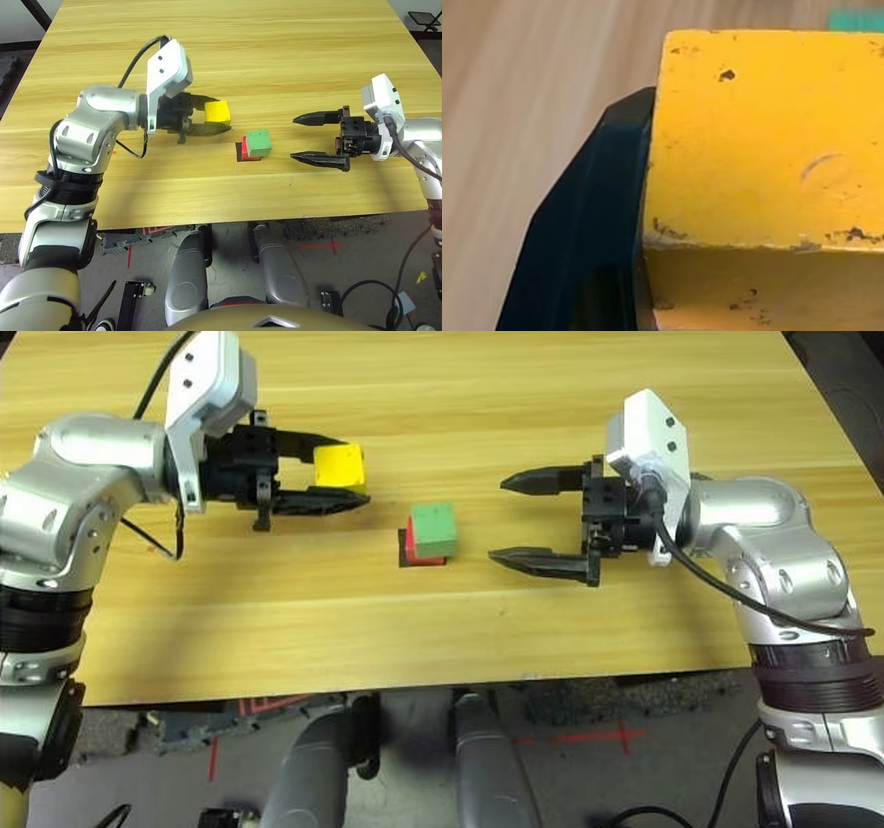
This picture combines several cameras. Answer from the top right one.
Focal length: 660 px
Query: Estimate how far from the lens the yellow block @ 789,166 is. A rough figure will do.
Result: roughly 4 inches
Query: Is the gap between the camera and point 813,256 smaller than 5 inches? Reply YES or NO.
Result: YES
Query: From the camera, how far is point 584,79? A rough figure will do.
Result: roughly 12 inches
